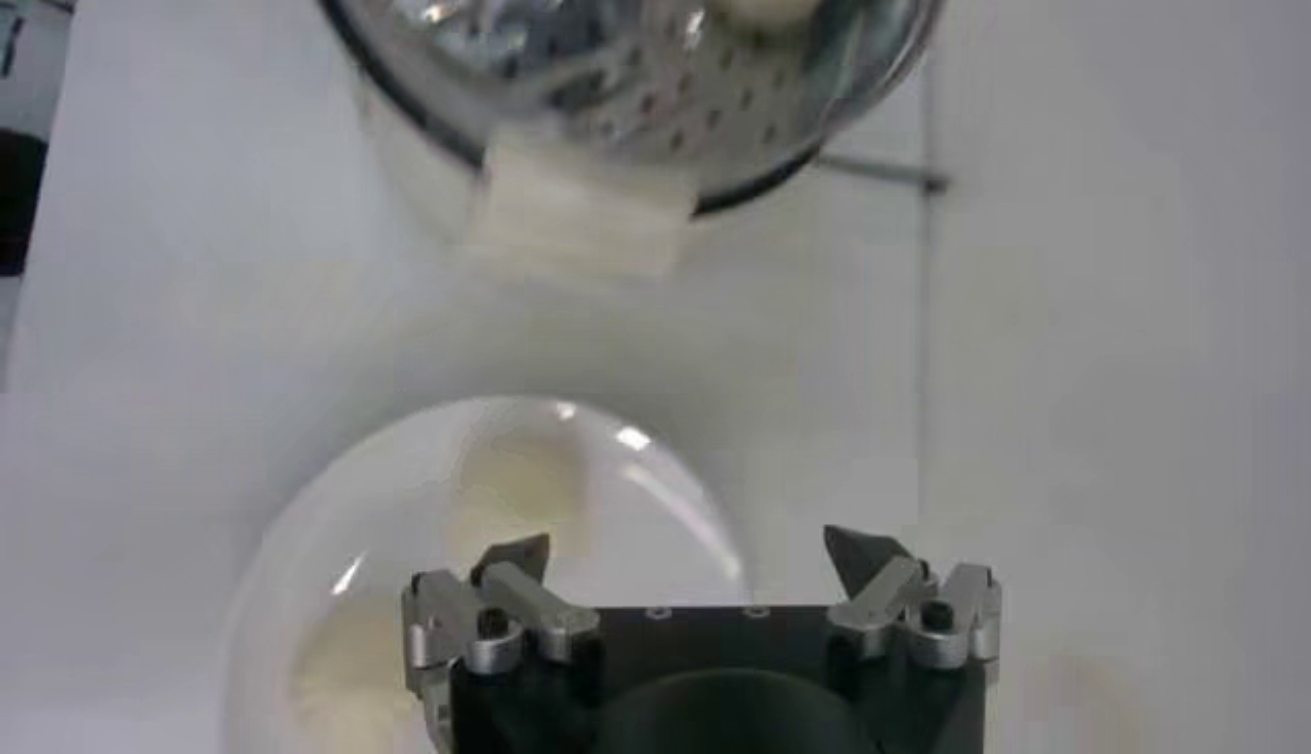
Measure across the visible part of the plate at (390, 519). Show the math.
Physical span ≈ 28.3 cm
Edge pixels: (228, 636), (687, 470)
Span in pixels = √((687 - 228)² + (636 - 470)²) = 488 px
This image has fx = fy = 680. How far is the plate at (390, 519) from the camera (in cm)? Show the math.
Distance = focal length × physical span / span in pixels = 680 × 28.3 / 488 = 39.4 cm
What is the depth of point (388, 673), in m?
0.392
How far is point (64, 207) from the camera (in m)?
0.380
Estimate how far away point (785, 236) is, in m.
0.514
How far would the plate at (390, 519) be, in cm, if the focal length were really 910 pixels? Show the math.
Distance = focal length × physical span / span in pixels = 910 × 28.3 / 488 = 52.8 cm
